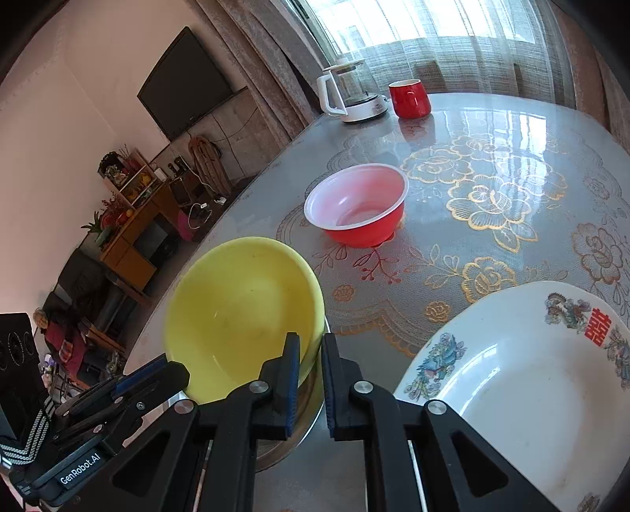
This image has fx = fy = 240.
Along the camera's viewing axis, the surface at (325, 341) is 110 millimetres out.
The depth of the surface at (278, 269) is 165 millimetres.
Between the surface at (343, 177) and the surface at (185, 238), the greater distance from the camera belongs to the surface at (185, 238).
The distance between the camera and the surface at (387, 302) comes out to 208 millimetres.
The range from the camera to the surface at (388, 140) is 401 millimetres.
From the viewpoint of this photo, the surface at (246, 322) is 176 millimetres away.
